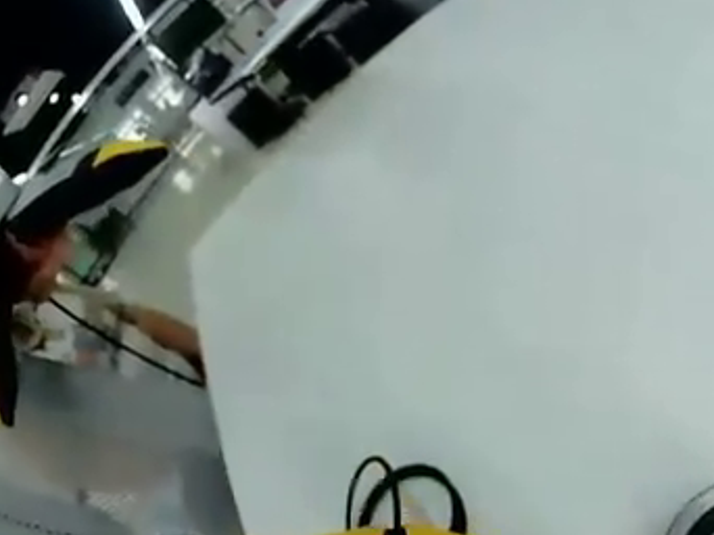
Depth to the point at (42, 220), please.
approximately 23.2 cm
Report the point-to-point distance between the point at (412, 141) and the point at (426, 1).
approximately 214.9 cm
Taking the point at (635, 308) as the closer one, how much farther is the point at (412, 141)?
approximately 18.4 cm
